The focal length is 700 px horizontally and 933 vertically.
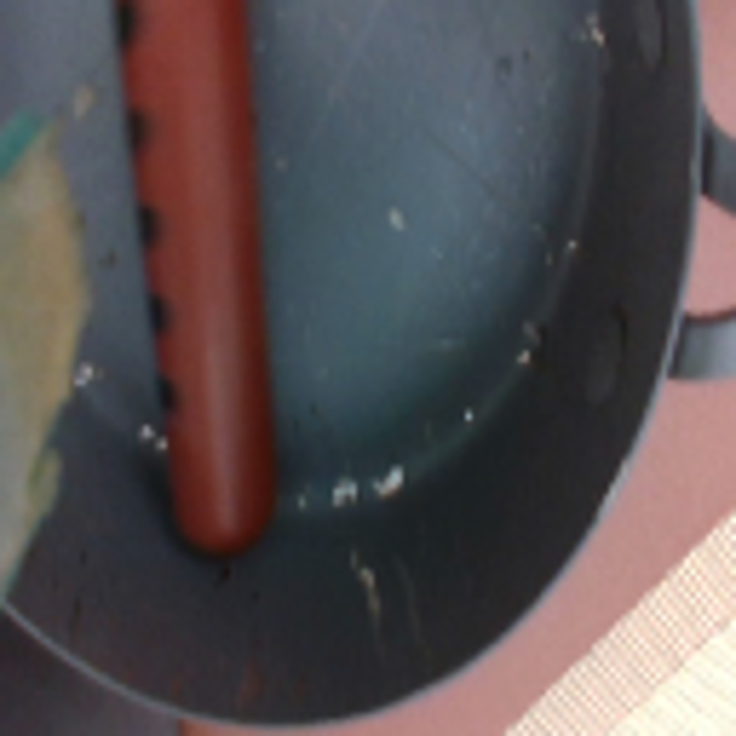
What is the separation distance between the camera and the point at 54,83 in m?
0.17

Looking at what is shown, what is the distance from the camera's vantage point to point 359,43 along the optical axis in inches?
6.48

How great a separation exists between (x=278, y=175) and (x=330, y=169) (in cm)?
1.3

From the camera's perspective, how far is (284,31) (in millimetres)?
163

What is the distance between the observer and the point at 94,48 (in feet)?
0.55

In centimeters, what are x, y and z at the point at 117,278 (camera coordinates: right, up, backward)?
(-6.4, 1.8, -18.0)

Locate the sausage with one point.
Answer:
(209, 273)

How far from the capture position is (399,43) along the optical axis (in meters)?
0.17

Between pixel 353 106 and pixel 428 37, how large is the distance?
0.069ft

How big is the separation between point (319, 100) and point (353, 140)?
1.1cm

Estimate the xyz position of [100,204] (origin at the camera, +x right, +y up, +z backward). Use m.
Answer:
(-0.066, 0.032, -0.175)

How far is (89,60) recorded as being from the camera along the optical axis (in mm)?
167

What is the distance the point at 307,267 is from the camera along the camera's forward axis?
0.580ft

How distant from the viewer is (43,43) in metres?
0.17
